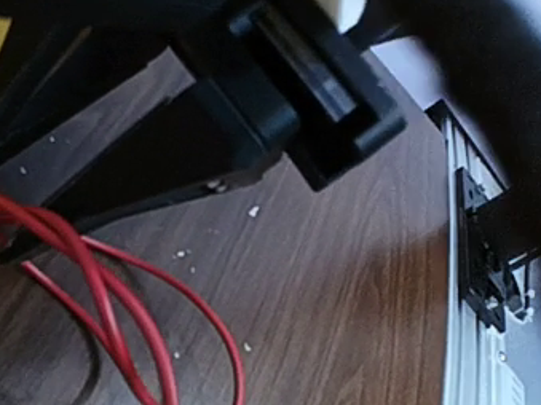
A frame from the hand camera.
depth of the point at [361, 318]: 30 centimetres
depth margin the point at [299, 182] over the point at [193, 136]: 21 centimetres
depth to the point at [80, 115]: 22 centimetres
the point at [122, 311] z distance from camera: 19 centimetres
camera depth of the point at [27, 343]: 16 centimetres
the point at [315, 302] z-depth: 28 centimetres
